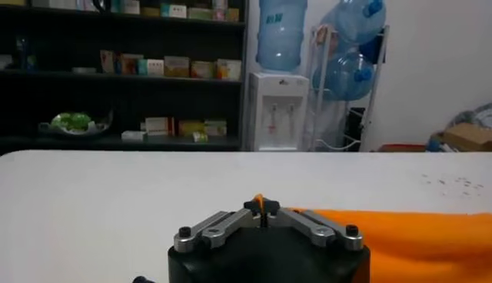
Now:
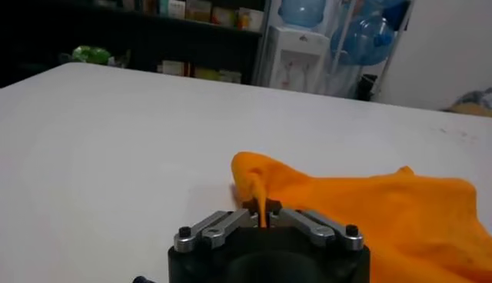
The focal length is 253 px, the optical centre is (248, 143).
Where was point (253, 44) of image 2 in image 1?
[235, 92]
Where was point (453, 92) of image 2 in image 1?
[444, 114]
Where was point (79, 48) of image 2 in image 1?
[58, 116]
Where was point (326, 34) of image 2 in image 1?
[306, 74]
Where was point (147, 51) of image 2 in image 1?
[129, 110]
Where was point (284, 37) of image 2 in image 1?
[264, 83]
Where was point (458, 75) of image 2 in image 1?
[445, 98]
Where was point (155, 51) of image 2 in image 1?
[138, 109]
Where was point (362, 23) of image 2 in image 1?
[340, 60]
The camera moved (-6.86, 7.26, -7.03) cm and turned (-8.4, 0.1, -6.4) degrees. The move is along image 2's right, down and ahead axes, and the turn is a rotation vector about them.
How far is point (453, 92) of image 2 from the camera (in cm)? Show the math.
Same point in image 1: (444, 114)
Lens distortion: small
Without the rotation = (444, 114) rotated by (8.4, -0.1, 6.4) degrees = (452, 98)
Disparity in y = 98 - 92 = 6 px, too small to triangulate
Depth by eye ~ 208.8 cm
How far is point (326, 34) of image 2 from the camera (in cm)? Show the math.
Same point in image 1: (306, 74)
Lens distortion: small
Without the rotation = (306, 74) rotated by (8.4, -0.1, 6.4) degrees = (318, 40)
Disparity in x = 318 - 326 = -8 px, too small to triangulate
Depth by eye ~ 174.1 cm
